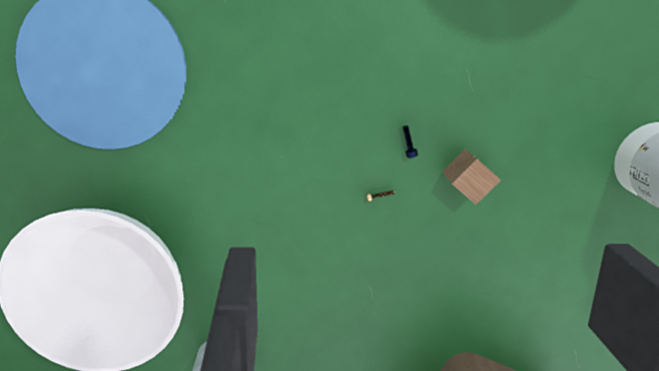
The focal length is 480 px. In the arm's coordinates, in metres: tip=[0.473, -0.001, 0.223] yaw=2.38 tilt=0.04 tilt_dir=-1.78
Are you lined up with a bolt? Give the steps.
Bolt: pixel (410, 145)
Going straight down, the gripper lands at: (344, 101)
Offset right in the picture ≈ 0.042 m
Offset up in the picture ≈ -0.028 m
Picture right, in the arm's axes = (cos(yaw), sin(yaw)) = (cos(2.38), sin(2.38)) = (-0.724, 0.690)
Picture up, in the arm's axes = (-sin(yaw), cos(yaw)) = (-0.690, -0.724)
Move = offset right × picture right + offset up × picture up = 0.042 × (-0.724, 0.690) + (-0.028) × (-0.690, -0.724) = (-0.011, 0.049) m
Goal = tip + move = (0.473, -0.001) + (-0.011, 0.049) = (0.462, 0.048) m
Distance to move = √((-0.011)² + 0.049²) = 0.050 m
Lined up (within 0.02 m)? 0.050 ≥ 0.02, so no
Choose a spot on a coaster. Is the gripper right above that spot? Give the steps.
Coaster: pixel (100, 64)
Going straight down, the gripper lands at: (344, 101)
Offset right in the picture ≈ -0.149 m
Offset up in the picture ≈ 0.024 m
Picture right, in the arm's axes = (cos(yaw), sin(yaw)) = (cos(2.38), sin(2.38)) = (-0.724, 0.690)
Picture up, in the arm's axes = (-sin(yaw), cos(yaw)) = (-0.690, -0.724)
Move = offset right × picture right + offset up × picture up = -0.149 × (-0.724, 0.690) + 0.024 × (-0.690, -0.724) = (0.091, -0.120) m
Goal = tip + move = (0.473, -0.001) + (0.091, -0.120) = (0.564, -0.121) m
Distance to move = √(0.091² + (-0.120)²) = 0.151 m
Lined up (within 0.02 m)? 0.151 ≥ 0.02, so no
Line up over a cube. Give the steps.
Cube: pixel (471, 176)
Going straight down, the gripper lands at: (344, 101)
Offset right in the picture ≈ 0.077 m
Offset up in the picture ≈ -0.043 m
Picture right, in the arm's axes = (cos(yaw), sin(yaw)) = (cos(2.38), sin(2.38)) = (-0.724, 0.690)
Picture up, in the arm's axes = (-sin(yaw), cos(yaw)) = (-0.690, -0.724)
Move = offset right × picture right + offset up × picture up = 0.077 × (-0.724, 0.690) + (-0.043) × (-0.690, -0.724) = (-0.026, 0.084) m
Goal = tip + move = (0.473, -0.001) + (-0.026, 0.084) = (0.447, 0.083) m
Distance to move = √((-0.026)² + 0.084²) = 0.088 m
Lined up to begin with (within 0.02 m)? 0.088 ≥ 0.02, so no
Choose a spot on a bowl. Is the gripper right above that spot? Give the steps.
Bowl: pixel (91, 290)
Going straight down, the gripper lands at: (344, 101)
Offset right in the picture ≈ -0.173 m
Offset up in the picture ≈ -0.133 m
Picture right, in the arm's axes = (cos(yaw), sin(yaw)) = (cos(2.38), sin(2.38)) = (-0.724, 0.690)
Picture up, in the arm's axes = (-sin(yaw), cos(yaw)) = (-0.690, -0.724)
Move = offset right × picture right + offset up × picture up = -0.173 × (-0.724, 0.690) + (-0.133) × (-0.690, -0.724) = (0.217, -0.023) m
Goal = tip + move = (0.473, -0.001) + (0.217, -0.023) = (0.690, -0.024) m
Distance to move = √(0.217² + (-0.023)²) = 0.218 m
Lined up (within 0.02 m)? 0.218 ≥ 0.02, so no
